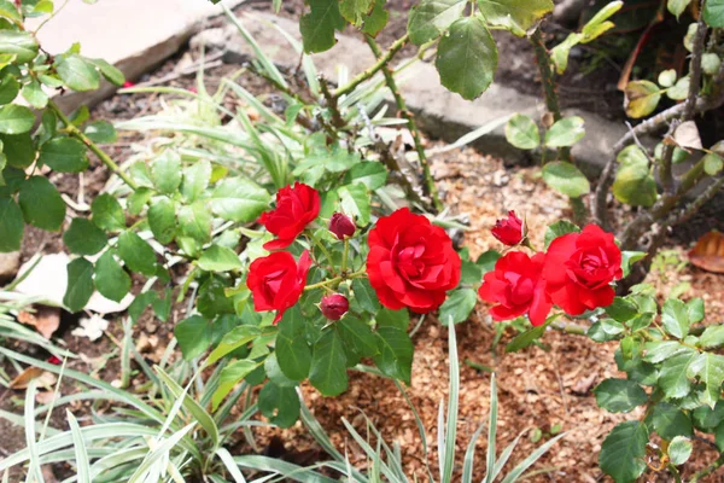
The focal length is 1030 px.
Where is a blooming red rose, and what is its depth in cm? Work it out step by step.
Pixel: (410, 262)
Endpoints: (390, 215), (433, 309)
Apparent size = sqrt((433 - 390)^2 + (309 - 215)^2) = 103 px
True size ≈ 7.4 cm
Distance from the camera = focal length * true size / apparent size = 1030 * 7.4 / 103 = 74.0 cm
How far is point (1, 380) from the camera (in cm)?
105.6
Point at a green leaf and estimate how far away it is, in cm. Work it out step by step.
Pixel: (467, 58)
Endpoints: (465, 98), (469, 17)
Apparent size = sqrt((469 - 465)^2 + (98 - 17)^2) = 81 px
True size ≈ 5.5 cm
Distance from the camera = focal length * true size / apparent size = 1030 * 5.5 / 81 = 69.9 cm
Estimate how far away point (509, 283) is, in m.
0.74
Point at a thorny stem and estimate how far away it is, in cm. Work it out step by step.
Pixel: (410, 126)
Endpoints: (369, 35), (441, 210)
Apparent size = sqrt((441 - 369)^2 + (210 - 35)^2) = 189 px
True size ≈ 19.8 cm
Distance from the camera = focal length * true size / apparent size = 1030 * 19.8 / 189 = 107.9 cm
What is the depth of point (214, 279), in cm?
92.0
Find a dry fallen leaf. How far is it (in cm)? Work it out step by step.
Pixel: (31, 376)
Endpoints: (10, 382), (54, 376)
Apparent size = sqrt((54 - 10)^2 + (382 - 376)^2) = 44 px
True size ≈ 4.7 cm
Distance from the camera = focal length * true size / apparent size = 1030 * 4.7 / 44 = 110.0 cm
